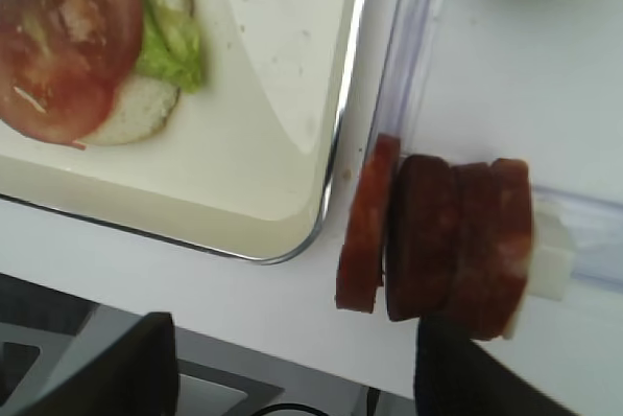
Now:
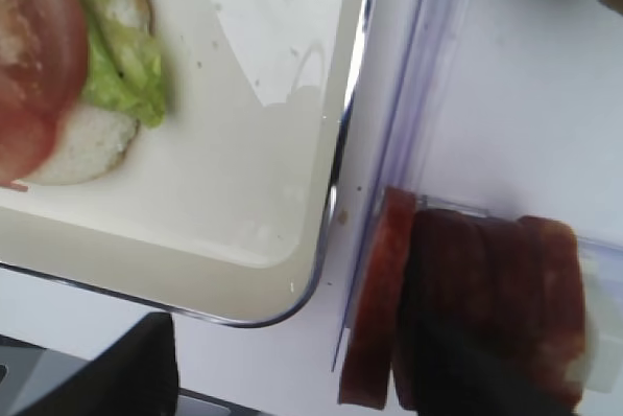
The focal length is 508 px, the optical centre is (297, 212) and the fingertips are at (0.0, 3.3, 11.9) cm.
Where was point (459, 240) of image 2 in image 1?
[436, 171]
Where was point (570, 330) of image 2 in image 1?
[520, 233]
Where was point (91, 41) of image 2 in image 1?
[145, 21]
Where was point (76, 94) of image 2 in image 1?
[131, 66]
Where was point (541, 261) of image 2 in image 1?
[499, 184]
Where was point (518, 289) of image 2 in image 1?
[479, 204]
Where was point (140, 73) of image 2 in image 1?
[182, 48]
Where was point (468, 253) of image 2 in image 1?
[439, 180]
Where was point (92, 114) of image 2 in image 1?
[142, 83]
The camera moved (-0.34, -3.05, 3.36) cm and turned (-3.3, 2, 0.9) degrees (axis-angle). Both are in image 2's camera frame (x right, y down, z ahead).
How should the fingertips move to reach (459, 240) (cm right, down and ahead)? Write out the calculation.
In image 1: (436, 171)
Lens distortion: small
With the camera's turn undone = (436, 171) rotated by (3.3, -2, -0.9) degrees = (417, 140)
Parallax in y = 140 - 240 = -100 px
Pixels from centre = 140 - 212 = -72 px
Depth = (focal length · move down - pixels from centre · move ahead) / parallax = (508 · (-3.05) - (-72) · 3.36) / (-100) = (-1549.4 - (-241.92)) / (-100) = -1307.48 / (-100) = 13.1 cm
Right of the camera = (x - centre x) · depth / focal length = (459 - 297) · 13.1 / 508 = 4.2 cm
Down from the camera = (y - centre y) · depth / focal length = (240 - 212) · 13.1 / 508 = 0.7 cm
From the fingertips = (right, down, depth) - fingertips = (4.2, 0.7, 13.1) - (0.0, 3.3, 11.9) = (4.2, -2.6, 1.2) cm
Is that point where the fingertips would close? no
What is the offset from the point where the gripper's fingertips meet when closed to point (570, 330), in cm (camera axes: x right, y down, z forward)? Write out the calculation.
In image 1: (520, 233)
Lens distortion: small
With the camera's turn undone = (520, 233) rotated by (3.3, -2, -0.9) degrees = (499, 200)
Parallax in y = 200 - 330 = -130 px
Pixels from centre = 200 - 212 = -12 px
Depth = (focal length · move down - pixels from centre · move ahead) / parallax = (508 · (-3.05) - (-12) · 3.36) / (-130) = (-1549.4 - (-40.32)) / (-130) = -1509.08 / (-130) = 11.6 cm
Right of the camera = (x - centre x) · depth / focal length = (570 - 297) · 11.6 / 508 = 6.2 cm
Down from the camera = (y - centre y) · depth / focal length = (330 - 212) · 11.6 / 508 = 2.7 cm
From the fingertips = (right, down, depth) - fingertips = (6.2, 2.7, 11.6) - (0.0, 3.3, 11.9) = (6.2, -0.6, -0.3) cm
Is that point where the fingertips would close? no
